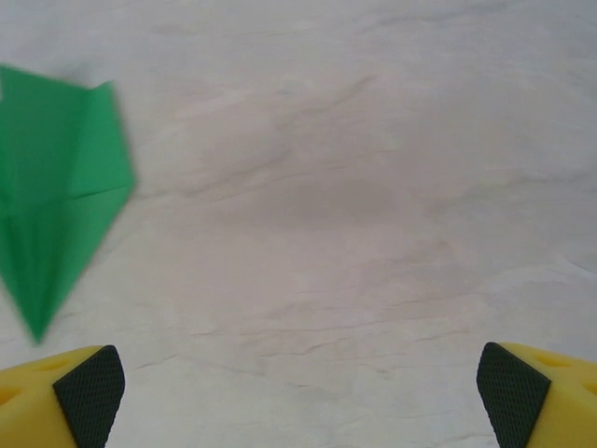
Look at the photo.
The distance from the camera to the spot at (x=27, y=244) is 25.1 cm.
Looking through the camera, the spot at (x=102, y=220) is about 27.5 cm away.
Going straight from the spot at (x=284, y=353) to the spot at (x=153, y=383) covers 9.2 cm.
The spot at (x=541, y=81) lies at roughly 30.8 cm from the camera.
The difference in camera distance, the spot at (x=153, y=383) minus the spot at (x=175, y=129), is -4.8 cm.
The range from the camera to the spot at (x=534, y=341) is 25.5 cm.
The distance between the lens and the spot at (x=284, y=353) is 25.3 cm.
